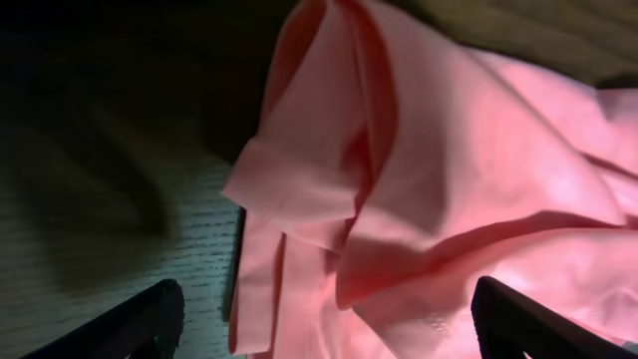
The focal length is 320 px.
Is the point at (517, 108) less than 8.6 cm away from where the picture was taken? True or false?
=> False.
What's the camera's distance to the point at (308, 179)? Report lengths in cm. Just the number.
=> 9.3
Could you estimate how far the point at (190, 32) is from the camera? Report lengths in cm. Just the number.
=> 9.8
How far does the point at (529, 32) lie from the point of view of this shot? Report lengths in cm. Just the number.
=> 14.5
Quick sanity check: the point at (585, 256) more than 7 cm out from the camera? True or false?
=> True.
How far is the point at (381, 63) to the point at (266, 284)? Report lengths in cm. Just the number.
=> 8.4
What's the depth to the point at (266, 284)? Report lengths in cm. Just the number.
=> 11.8
